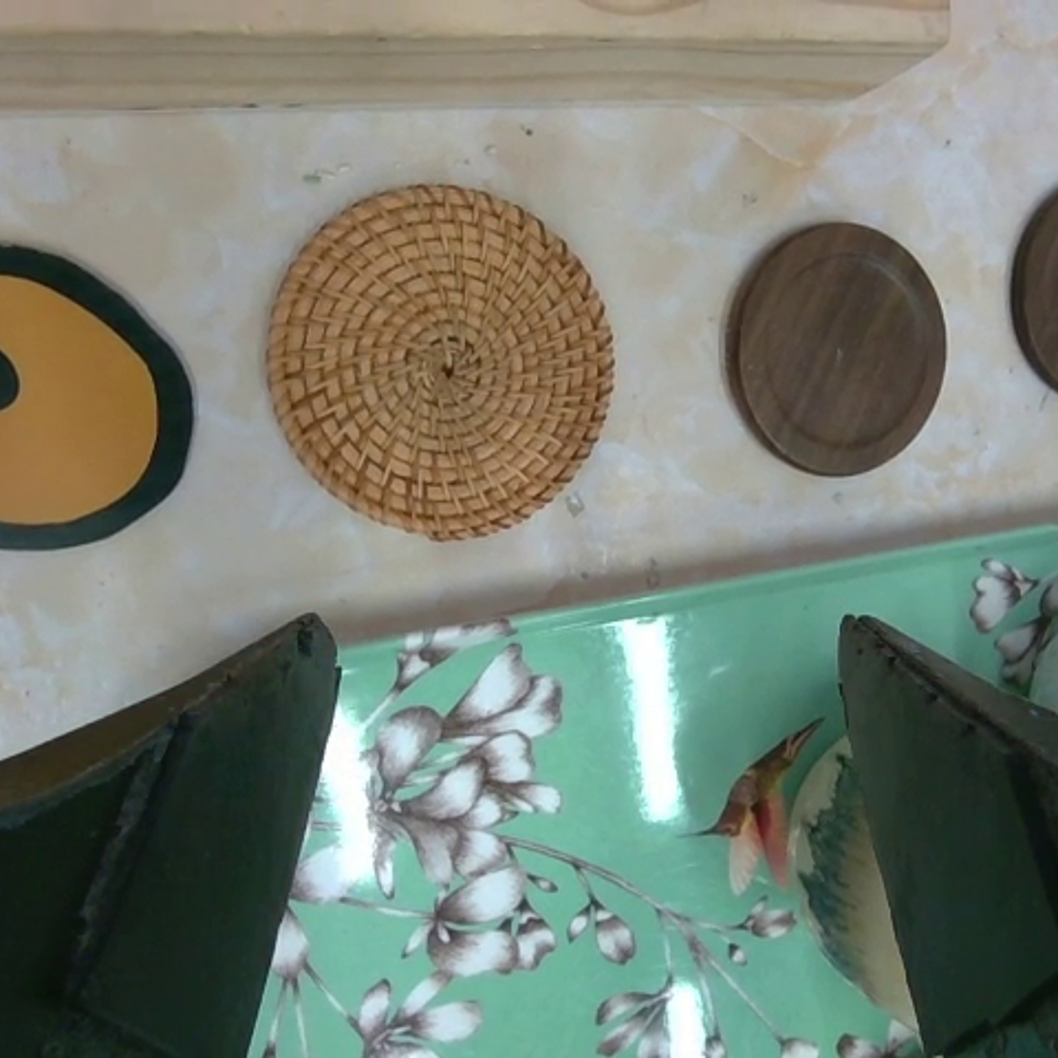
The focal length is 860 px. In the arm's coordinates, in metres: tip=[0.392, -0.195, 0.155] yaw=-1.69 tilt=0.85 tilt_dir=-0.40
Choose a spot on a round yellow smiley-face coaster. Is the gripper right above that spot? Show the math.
Round yellow smiley-face coaster: pixel (9, 397)
Spot straight below the gripper: (464, 565)
Offset right in the image ≈ -0.126 m
Offset up in the image ≈ 0.050 m
Image right, in the arm's axes = (cos(yaw), sin(yaw)) = (cos(-1.69), sin(-1.69)) = (-0.119, -0.993)
Image up, in the arm's axes = (-sin(yaw), cos(yaw)) = (0.993, -0.119)
Move = offset right * image right + offset up * image up = -0.126 * (-0.119, -0.993) + 0.050 * (0.993, -0.119) = (0.065, 0.119) m
Target = tip + move = (0.392, -0.195) + (0.065, 0.119) = (0.457, -0.076) m
Distance to move = sqrt(0.065^2 + 0.119^2) = 0.136 m
Lined up (within 0.02 m)? 0.136 >= 0.02, so no
